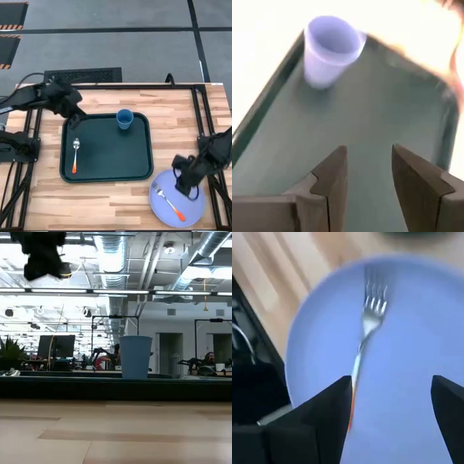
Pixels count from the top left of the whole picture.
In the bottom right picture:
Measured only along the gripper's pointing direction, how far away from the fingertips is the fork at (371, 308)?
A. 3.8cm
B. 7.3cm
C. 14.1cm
C
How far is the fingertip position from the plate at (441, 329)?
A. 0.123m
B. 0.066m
A
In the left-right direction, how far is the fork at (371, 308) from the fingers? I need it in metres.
left: 0.012m
